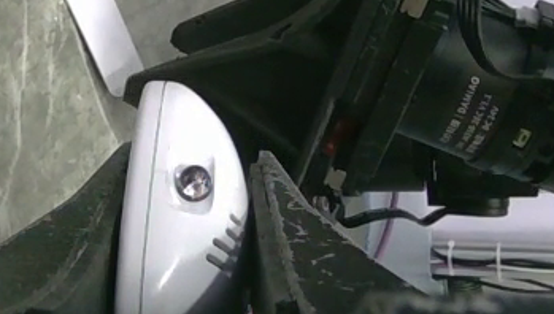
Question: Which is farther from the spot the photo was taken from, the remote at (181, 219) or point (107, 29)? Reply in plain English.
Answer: Probably point (107, 29).

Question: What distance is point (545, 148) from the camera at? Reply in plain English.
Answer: It's 24.0 cm away.

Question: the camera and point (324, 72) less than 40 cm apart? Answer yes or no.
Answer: Yes.

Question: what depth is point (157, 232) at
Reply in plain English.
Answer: The depth is 10.2 cm.

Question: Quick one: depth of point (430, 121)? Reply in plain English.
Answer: It's about 24.2 cm away.

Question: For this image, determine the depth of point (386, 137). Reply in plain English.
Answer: Depth: 23.9 cm.

